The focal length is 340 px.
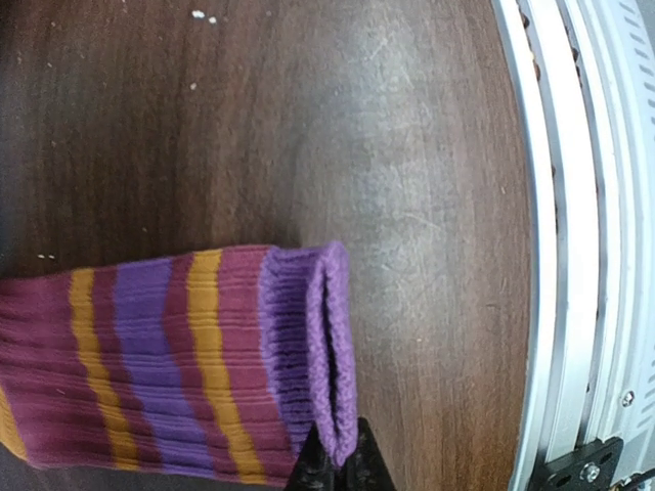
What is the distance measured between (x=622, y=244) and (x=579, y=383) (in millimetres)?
73

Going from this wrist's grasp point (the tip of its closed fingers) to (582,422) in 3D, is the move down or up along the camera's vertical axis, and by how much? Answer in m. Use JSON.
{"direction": "down", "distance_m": 0.037}

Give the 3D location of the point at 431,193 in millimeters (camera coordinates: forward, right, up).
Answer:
(119, 34, 22)

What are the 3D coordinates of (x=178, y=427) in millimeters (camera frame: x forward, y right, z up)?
(92, -50, -54)

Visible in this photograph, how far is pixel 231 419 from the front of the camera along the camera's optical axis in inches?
3.60

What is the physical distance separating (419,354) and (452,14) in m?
0.139

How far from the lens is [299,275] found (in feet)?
0.291

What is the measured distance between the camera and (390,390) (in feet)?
0.401

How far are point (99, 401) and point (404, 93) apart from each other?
0.503 ft

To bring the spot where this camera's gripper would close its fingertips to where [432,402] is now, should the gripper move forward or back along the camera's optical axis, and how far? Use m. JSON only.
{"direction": "forward", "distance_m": 0.032}

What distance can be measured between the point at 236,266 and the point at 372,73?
0.083 meters

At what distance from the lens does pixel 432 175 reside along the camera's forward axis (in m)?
0.118

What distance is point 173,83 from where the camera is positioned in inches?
4.07

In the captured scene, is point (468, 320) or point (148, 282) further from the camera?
point (468, 320)

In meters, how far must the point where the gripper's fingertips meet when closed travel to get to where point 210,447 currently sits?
0.042

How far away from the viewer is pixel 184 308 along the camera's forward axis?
0.289 ft

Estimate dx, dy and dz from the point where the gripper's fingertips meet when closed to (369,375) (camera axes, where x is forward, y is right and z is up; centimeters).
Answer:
(2.7, 1.1, 0.9)

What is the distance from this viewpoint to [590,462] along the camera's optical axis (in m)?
0.134

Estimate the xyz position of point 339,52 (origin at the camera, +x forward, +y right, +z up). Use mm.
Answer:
(111, 1, 74)

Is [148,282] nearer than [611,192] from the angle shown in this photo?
Yes

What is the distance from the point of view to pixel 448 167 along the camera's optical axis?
119 mm

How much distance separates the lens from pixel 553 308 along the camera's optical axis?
0.426 feet

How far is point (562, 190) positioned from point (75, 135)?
0.200 meters

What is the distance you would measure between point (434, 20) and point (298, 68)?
6.1 centimetres
